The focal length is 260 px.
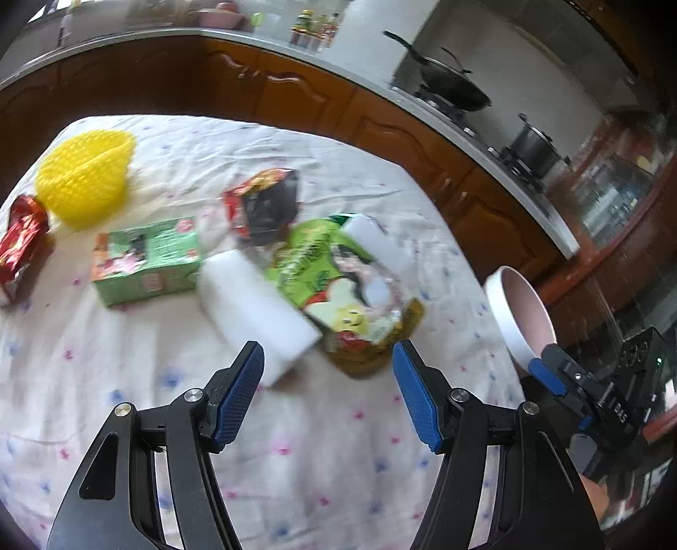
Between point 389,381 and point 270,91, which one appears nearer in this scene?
point 389,381

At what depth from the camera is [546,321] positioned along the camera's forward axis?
0.38 meters

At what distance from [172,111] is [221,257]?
1.38m

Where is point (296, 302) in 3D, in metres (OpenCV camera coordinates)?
(-0.020, 0.016, 0.171)

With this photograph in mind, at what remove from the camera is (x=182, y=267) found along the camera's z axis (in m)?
0.16

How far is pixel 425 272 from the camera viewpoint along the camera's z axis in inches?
12.07

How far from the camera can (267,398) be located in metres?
0.16

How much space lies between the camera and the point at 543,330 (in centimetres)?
37.8

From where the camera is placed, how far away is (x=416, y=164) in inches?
30.01

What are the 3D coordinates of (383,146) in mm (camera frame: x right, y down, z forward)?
(192, -437, 780)

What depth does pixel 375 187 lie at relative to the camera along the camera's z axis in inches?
15.00

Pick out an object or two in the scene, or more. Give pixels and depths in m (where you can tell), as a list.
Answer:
- dark red wrapper (264,203): 0.182 m
- flowered tablecloth (322,444): 0.150 m
- yellow foam net (85,176)
- white foam block (254,312): 0.135 m
- green carton (148,260): 0.147 m
- wok (452,84): 0.681 m

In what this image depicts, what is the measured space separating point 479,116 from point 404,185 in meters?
1.00

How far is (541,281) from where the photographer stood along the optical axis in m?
0.76

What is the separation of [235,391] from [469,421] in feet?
0.25

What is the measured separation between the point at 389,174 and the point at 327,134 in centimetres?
54.5

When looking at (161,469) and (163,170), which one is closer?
(161,469)

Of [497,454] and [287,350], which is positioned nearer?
[287,350]
